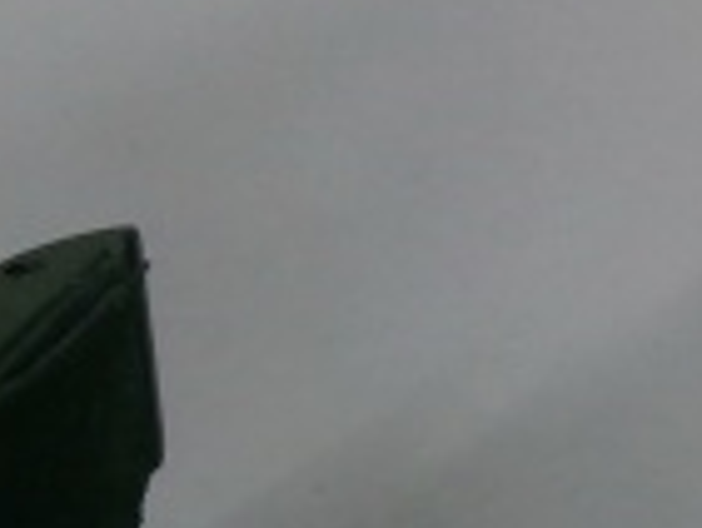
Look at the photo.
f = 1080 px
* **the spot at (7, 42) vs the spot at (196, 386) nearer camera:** The spot at (196, 386)
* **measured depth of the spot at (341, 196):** 15.5 centimeters
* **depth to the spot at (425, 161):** 15.6 centimeters
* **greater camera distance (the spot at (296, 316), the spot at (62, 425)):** The spot at (296, 316)
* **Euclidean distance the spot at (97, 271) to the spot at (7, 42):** 9.7 centimeters
